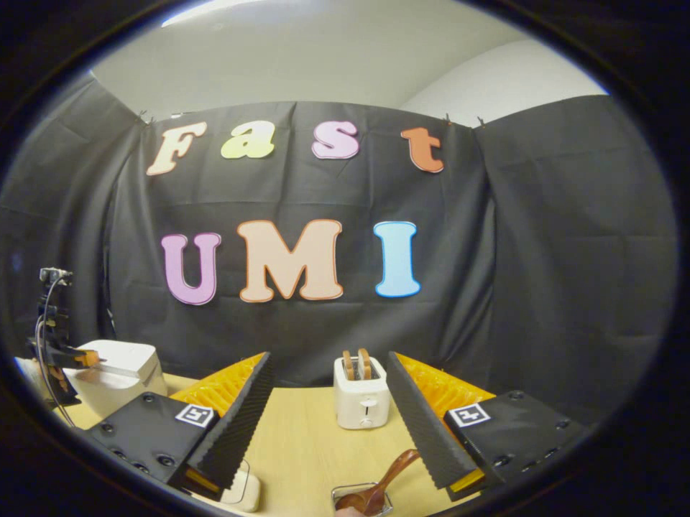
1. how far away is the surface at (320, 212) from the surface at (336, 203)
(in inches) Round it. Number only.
3
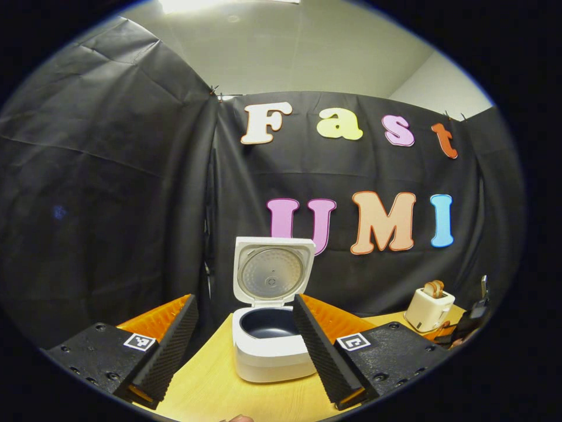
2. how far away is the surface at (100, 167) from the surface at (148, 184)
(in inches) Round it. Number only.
8
